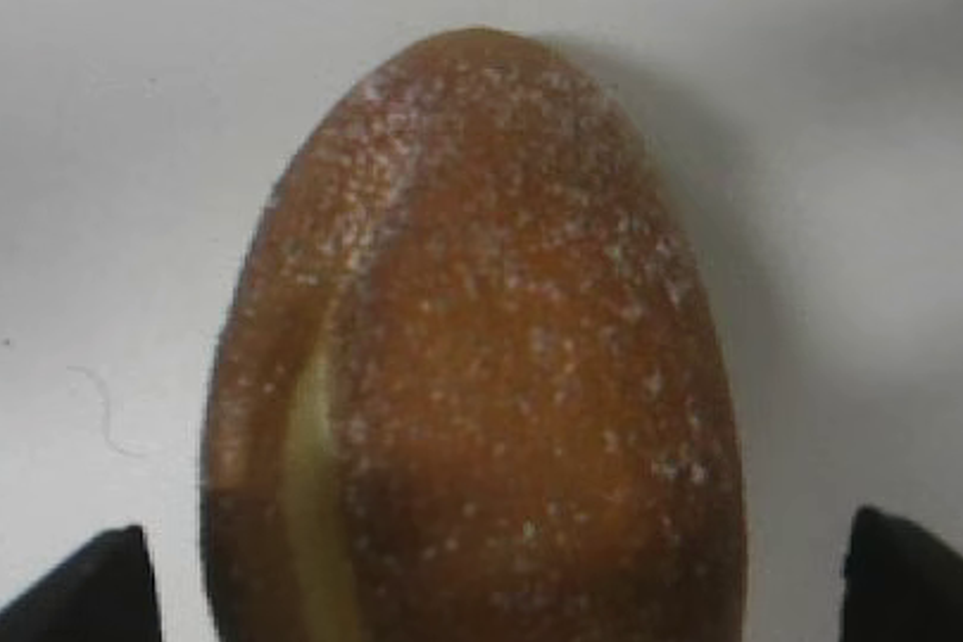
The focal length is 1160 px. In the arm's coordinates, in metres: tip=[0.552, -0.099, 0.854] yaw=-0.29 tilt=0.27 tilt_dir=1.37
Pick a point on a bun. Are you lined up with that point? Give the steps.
Bun: pixel (483, 476)
Where the gripper would land: (498, 603)
Offset right in the picture ≈ -0.001 m
Offset up in the picture ≈ 0.015 m
Picture right, in the arm's axes = (cos(yaw), sin(yaw)) = (cos(-0.29), sin(-0.29)) = (0.958, -0.286)
Picture up, in the arm's axes = (-sin(yaw), cos(yaw)) = (0.286, 0.958)
Move = offset right × picture right + offset up × picture up = -0.001 × (0.958, -0.286) + 0.015 × (0.286, 0.958) = (0.003, 0.015) m
Goal = tip + move = (0.552, -0.099) + (0.003, 0.015) = (0.555, -0.084) m
Length of the move = √(0.003² + 0.015²) = 0.015 m
Lined up (within 0.02 m)? 0.015 < 0.02, so yes
